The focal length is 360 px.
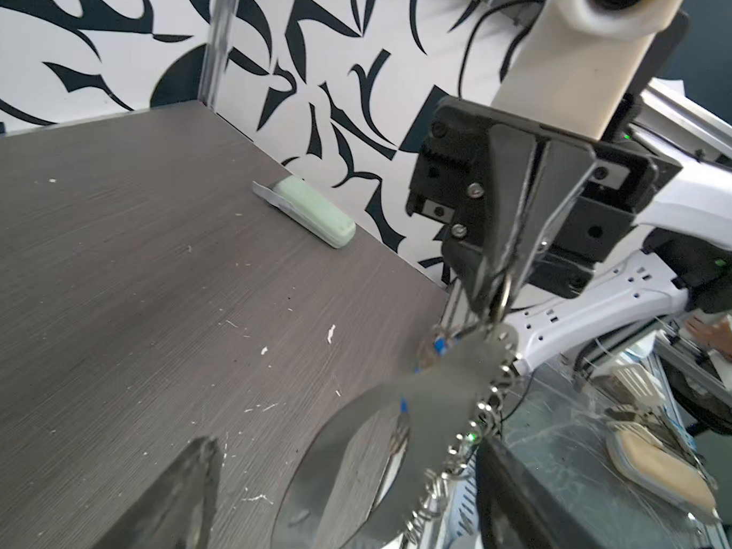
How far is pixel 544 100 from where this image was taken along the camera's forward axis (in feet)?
0.53

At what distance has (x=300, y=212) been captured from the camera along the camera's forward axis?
66.7cm

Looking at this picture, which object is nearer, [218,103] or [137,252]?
[137,252]

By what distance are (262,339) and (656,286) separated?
474mm

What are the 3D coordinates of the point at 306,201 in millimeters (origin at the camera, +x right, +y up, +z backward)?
(-115, 133, -674)

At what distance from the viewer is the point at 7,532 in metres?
0.28

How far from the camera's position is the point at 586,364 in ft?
2.55

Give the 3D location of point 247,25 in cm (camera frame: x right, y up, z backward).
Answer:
(-26.1, 51.4, -74.6)

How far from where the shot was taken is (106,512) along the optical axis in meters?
0.31

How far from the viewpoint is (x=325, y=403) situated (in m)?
0.48

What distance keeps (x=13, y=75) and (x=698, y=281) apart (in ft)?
3.06

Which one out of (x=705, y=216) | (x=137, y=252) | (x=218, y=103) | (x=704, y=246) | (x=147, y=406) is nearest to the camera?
(x=705, y=216)

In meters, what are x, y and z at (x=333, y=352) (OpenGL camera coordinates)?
(-0.049, -0.106, -0.538)

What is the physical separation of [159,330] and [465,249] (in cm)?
40.4

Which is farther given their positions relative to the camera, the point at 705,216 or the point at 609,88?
the point at 705,216

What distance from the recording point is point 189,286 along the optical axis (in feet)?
1.60

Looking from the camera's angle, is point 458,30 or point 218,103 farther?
point 218,103

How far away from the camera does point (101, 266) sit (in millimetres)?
444

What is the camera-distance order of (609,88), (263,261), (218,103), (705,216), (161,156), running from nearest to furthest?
(609,88)
(705,216)
(263,261)
(161,156)
(218,103)

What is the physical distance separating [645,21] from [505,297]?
3.81 inches

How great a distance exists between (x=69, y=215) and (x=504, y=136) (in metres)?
0.56

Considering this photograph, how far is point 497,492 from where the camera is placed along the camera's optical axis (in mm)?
86

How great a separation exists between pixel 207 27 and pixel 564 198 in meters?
0.88
